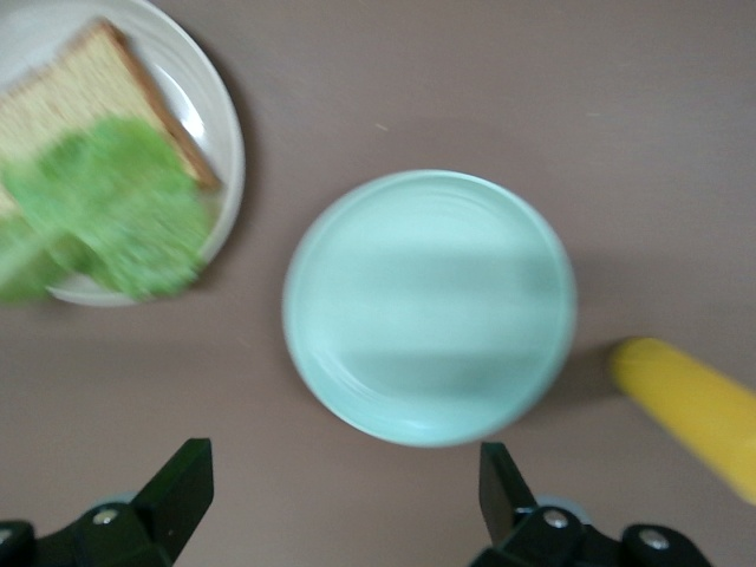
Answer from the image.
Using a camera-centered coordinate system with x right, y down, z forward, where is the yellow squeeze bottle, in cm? (18.3, 6.9, 25.8)
